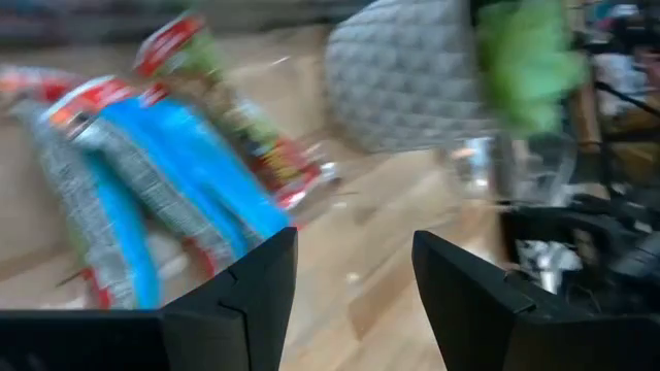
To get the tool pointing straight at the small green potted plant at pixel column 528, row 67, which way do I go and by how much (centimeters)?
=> right: 10.6 / up: 5.6
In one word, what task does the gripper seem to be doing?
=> Grasping
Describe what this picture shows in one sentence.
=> A blurry view past two black gripper fingers shows several colourful packets on a light wooden surface, with a textured grey object and something green near the top.
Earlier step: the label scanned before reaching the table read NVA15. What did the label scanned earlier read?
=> The label scanned earlier read NVA15.
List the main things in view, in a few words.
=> Shiny packets, textured grey object, green item, gripper fingers, wooden surface
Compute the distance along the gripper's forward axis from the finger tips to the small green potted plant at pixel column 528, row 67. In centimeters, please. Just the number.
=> 11.3
